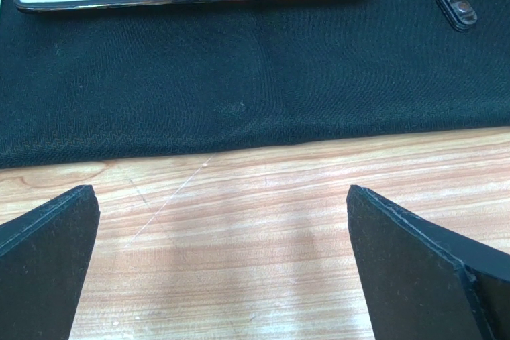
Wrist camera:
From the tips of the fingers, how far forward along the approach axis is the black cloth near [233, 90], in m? Approximately 0.090 metres.
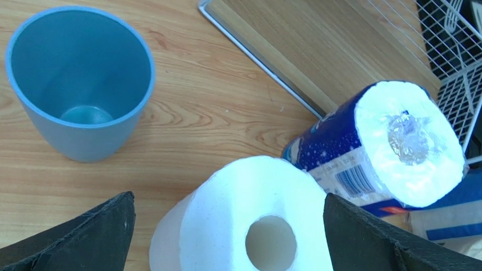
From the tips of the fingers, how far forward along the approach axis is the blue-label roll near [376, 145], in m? Approximately 0.082 metres.
